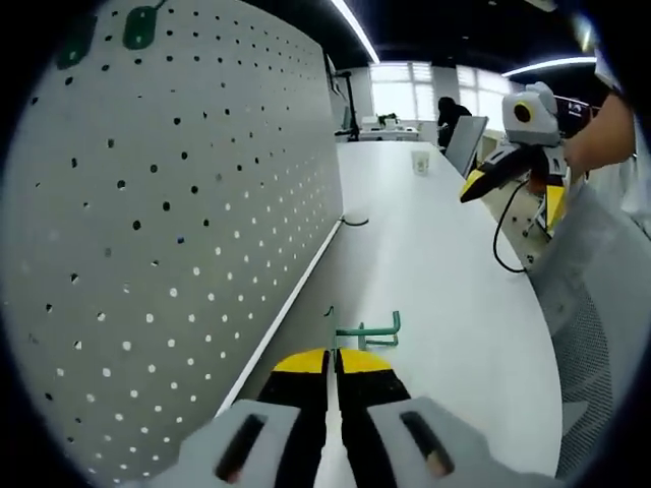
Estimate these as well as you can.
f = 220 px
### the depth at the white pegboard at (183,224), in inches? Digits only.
4.7

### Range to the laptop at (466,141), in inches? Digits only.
28.0

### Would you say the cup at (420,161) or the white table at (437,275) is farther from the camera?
cup

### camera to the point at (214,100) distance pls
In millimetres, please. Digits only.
119

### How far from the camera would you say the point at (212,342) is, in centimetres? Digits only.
14.7

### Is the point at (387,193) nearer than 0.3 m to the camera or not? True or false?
false

